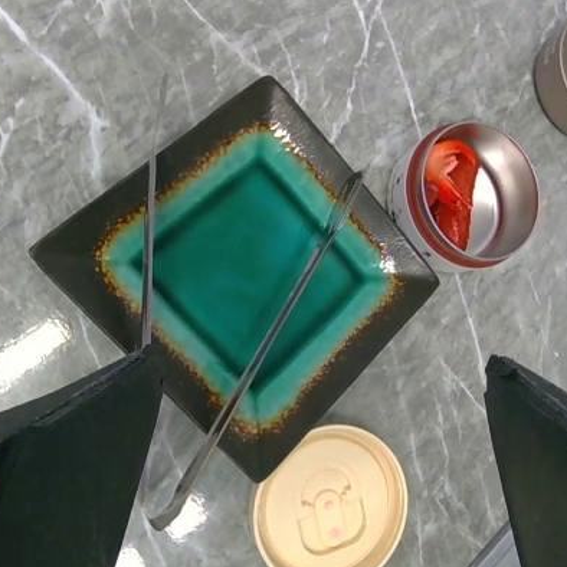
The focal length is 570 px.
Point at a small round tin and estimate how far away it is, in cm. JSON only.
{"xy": [508, 193], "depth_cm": 47.6}
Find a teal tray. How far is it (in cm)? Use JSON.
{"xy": [68, 251], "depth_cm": 34.4}
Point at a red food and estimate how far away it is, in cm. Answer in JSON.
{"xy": [451, 187], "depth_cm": 44.1}
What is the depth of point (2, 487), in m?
0.081
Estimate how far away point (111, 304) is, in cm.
35.2
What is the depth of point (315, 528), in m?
0.406
